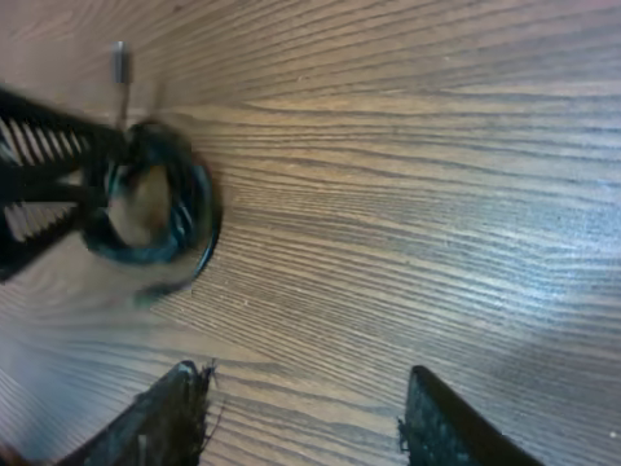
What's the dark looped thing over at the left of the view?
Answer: a coiled cable
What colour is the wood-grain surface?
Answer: It's brown with darker grain lines.
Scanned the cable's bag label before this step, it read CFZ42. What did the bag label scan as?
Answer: CFZ42
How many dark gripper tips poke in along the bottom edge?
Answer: two
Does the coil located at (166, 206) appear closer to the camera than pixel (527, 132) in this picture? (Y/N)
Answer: N
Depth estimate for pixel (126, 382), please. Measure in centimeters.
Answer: 33.5 cm
